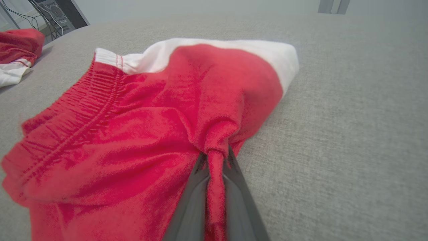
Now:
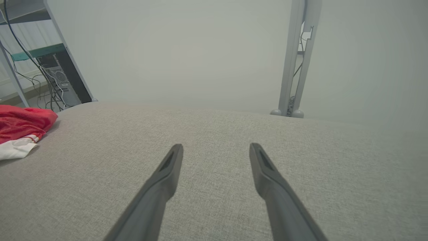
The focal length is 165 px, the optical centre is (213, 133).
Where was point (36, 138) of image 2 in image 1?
[28, 62]
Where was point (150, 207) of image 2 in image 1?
on the gripper
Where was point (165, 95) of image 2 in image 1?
[170, 14]
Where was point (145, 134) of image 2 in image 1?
[146, 41]
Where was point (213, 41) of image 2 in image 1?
out of view
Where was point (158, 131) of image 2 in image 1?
[162, 37]
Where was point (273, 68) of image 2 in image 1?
out of view
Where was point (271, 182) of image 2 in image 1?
on the gripper
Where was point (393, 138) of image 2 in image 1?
out of view
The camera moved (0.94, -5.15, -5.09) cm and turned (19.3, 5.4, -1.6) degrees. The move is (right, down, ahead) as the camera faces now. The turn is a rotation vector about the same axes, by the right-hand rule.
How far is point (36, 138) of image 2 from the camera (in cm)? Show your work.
Match in image 1: (28, 62)
Lens distortion: too large to triangulate
Depth by eye: about 32.2 cm
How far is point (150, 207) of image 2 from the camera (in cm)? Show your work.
Match in image 1: it moves with the camera, so can't triangulate
Depth by eye: about 6.5 cm
